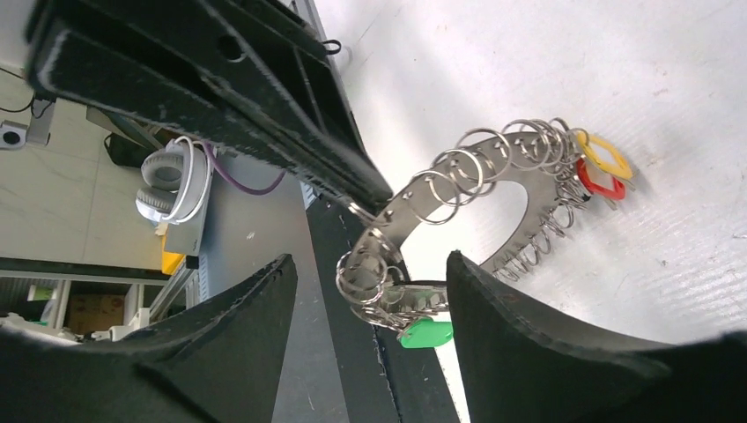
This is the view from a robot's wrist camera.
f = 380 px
What is the separation between the fingertips and the green tag at pixel (426, 334)? Give it in centimetres. 8.0 cm
